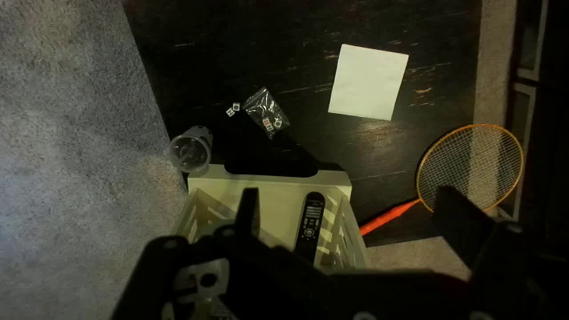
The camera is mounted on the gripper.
**A person stands in front of the camera, facing it. Which of their hands, right or left, is farther from the racket seen at (473, 161)?
[A] right
[B] left**
A

**After rotating the image a quarter turn to the left, would the remote seen at (313, 210) sit below or above the racket seen at (473, 161)?
[A] below
[B] above**
A

